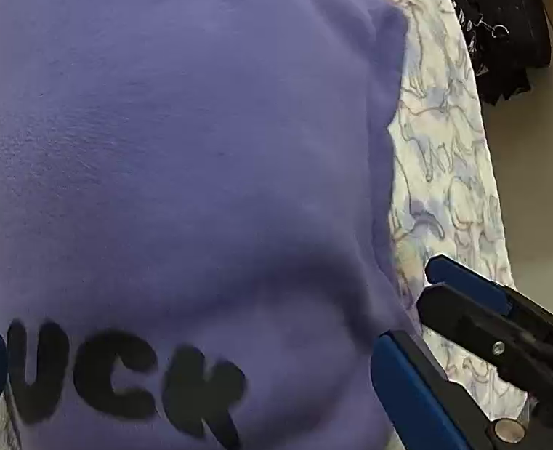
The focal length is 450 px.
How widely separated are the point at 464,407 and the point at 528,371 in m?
0.086

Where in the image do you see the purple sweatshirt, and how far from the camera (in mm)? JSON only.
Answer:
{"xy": [179, 167], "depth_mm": 117}

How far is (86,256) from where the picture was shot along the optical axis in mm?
109

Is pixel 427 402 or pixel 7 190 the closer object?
pixel 427 402

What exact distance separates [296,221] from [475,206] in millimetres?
408

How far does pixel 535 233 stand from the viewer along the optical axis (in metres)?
1.039

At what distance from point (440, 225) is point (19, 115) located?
0.375 m

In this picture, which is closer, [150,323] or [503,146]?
[150,323]

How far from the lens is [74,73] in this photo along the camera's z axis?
0.361 ft

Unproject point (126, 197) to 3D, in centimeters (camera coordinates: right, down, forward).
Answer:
(-3.9, -0.7, 11.2)

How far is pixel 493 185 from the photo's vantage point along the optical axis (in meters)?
0.533

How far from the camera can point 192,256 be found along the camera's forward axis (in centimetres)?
11.7

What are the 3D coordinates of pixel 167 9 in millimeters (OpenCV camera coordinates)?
(-30, -63, 118)

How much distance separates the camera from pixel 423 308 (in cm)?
17.8

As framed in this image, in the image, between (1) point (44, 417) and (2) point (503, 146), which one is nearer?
(1) point (44, 417)

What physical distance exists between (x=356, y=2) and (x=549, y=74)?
0.980m

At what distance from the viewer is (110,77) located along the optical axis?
111 mm

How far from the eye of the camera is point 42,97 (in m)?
0.110
